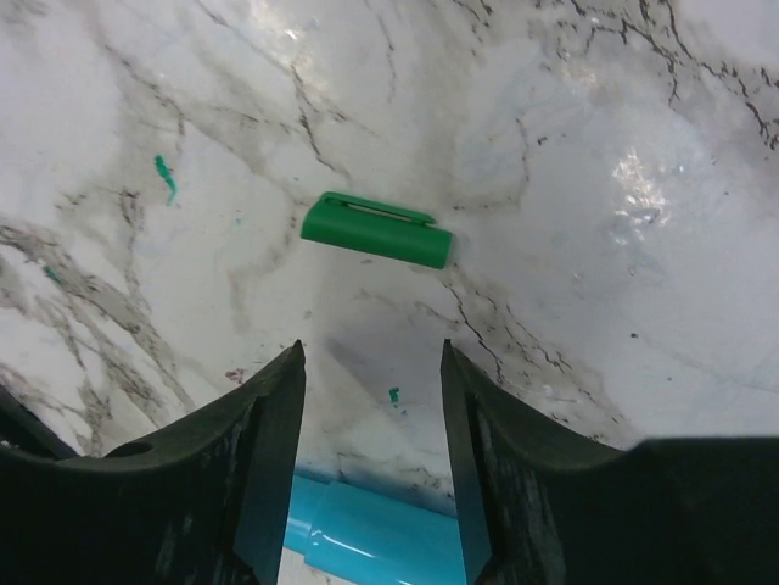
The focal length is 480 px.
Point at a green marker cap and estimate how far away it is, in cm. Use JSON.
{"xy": [342, 219], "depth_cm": 13.2}
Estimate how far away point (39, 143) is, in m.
0.150
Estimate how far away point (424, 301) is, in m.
0.149
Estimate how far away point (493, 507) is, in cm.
7.2
